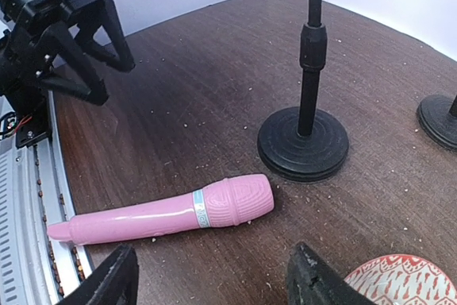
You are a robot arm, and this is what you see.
Does the end effector need a leftward or rightward shift to align with the pink microphone at (232, 201)?

right

Estimate depth: the pink microphone at (232, 201). Use cm.

22.1 cm

